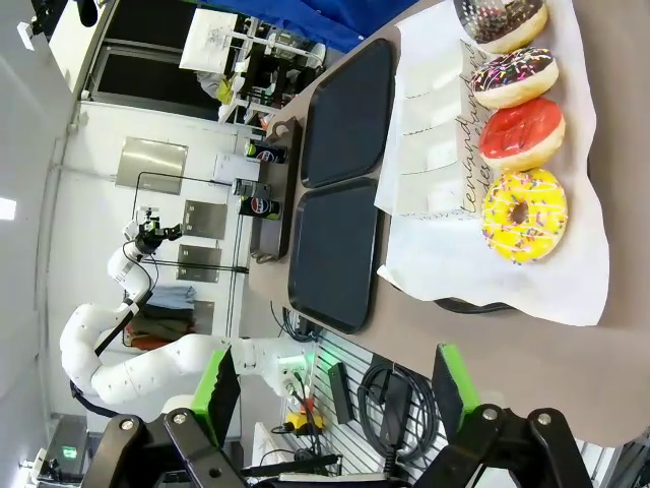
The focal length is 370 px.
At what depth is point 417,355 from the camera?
1.512 ft

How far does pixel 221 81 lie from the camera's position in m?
3.28

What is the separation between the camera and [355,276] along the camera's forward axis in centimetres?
61.4

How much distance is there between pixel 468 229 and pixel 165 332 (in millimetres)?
4166

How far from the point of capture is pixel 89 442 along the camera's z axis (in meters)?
3.24

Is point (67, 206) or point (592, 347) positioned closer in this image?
point (592, 347)

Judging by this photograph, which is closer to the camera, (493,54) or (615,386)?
(615,386)

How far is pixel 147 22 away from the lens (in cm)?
365.8

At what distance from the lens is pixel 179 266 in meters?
4.03

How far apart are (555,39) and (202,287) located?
4.27m

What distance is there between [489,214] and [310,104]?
65.1cm

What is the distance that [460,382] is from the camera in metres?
0.10

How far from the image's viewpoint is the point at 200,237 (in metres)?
4.14

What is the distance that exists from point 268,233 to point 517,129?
2.716ft

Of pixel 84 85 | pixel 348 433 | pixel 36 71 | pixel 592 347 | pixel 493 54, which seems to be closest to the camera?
pixel 592 347

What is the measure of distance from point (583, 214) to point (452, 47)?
0.26m

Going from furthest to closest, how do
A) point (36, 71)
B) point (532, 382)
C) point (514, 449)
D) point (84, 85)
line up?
1. point (84, 85)
2. point (36, 71)
3. point (532, 382)
4. point (514, 449)

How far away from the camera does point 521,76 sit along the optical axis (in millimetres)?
263

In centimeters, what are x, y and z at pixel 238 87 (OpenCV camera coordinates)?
(-79.8, -148.7, 307.1)

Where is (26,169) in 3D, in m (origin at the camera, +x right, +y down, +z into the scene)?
(-2.841, -0.779, 2.612)

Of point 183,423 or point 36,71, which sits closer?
point 183,423

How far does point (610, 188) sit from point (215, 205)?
4.28m

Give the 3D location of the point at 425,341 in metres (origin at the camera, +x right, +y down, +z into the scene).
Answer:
(0.127, 0.115, 0.452)
